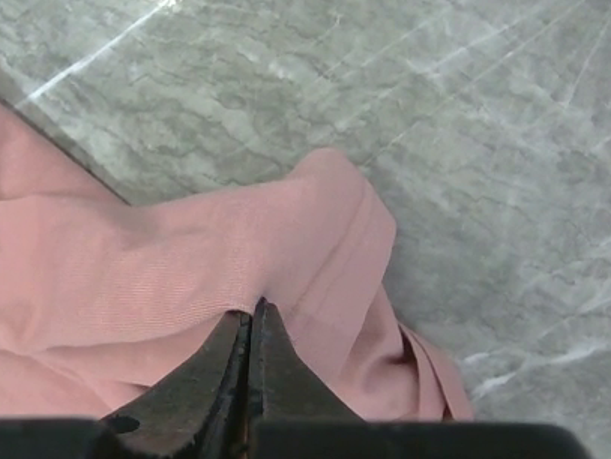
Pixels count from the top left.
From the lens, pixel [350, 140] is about 24.5 cm away.
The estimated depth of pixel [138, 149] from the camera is 23.9 cm.
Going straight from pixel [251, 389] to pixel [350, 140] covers 16.9 cm.
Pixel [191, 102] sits 23.7 cm from the camera.
